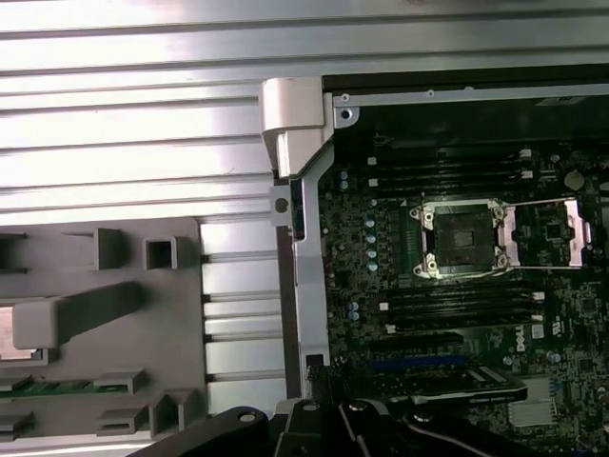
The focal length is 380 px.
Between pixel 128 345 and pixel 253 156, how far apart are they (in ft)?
0.737

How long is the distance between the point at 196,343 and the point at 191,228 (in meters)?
0.113

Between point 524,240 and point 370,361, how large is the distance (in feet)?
0.632

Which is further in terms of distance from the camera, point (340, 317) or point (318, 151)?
point (340, 317)

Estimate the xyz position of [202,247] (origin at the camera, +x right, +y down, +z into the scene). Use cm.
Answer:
(-10.2, 1.3, 38.1)

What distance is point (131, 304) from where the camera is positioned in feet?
1.178

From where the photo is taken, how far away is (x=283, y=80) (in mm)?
215

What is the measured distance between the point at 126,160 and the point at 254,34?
0.605 feet

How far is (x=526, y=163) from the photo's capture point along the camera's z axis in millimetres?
354

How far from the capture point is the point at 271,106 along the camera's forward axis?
216mm

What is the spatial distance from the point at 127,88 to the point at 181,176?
0.107 meters

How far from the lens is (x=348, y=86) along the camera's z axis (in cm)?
21.5

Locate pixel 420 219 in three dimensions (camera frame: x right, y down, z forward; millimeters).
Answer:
(113, -14, 365)

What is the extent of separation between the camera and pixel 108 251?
0.350 meters

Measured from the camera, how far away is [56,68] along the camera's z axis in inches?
15.07

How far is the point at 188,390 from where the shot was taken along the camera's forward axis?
1.200ft

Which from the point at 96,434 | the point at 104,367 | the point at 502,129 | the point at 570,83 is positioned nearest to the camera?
the point at 570,83

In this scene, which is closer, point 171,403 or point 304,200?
point 304,200

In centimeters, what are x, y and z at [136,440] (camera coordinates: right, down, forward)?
(-16.6, 20.5, 37.1)

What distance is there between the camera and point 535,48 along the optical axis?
0.386 metres

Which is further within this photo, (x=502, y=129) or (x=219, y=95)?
(x=219, y=95)

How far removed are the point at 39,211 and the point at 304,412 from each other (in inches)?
15.32

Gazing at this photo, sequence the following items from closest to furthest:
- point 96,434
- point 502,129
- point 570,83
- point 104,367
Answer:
1. point 570,83
2. point 502,129
3. point 96,434
4. point 104,367
